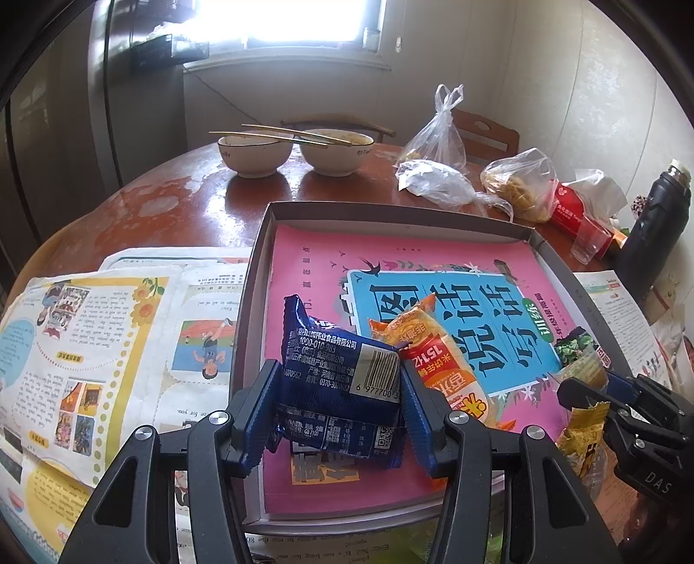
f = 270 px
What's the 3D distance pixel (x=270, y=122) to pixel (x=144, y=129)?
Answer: approx. 57.8 centimeters
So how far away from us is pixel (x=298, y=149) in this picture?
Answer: approx. 47.4 centimeters
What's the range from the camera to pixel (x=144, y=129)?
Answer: approx. 57.3 centimeters
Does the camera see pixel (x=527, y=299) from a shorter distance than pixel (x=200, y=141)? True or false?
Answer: true
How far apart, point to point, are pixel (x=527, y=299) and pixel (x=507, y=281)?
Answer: approx. 2.7 centimeters
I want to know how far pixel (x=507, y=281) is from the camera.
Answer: approx. 22.6 centimeters
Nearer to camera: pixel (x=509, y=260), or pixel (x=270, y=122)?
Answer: pixel (x=509, y=260)
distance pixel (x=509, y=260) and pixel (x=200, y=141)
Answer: approx. 129.0 centimeters
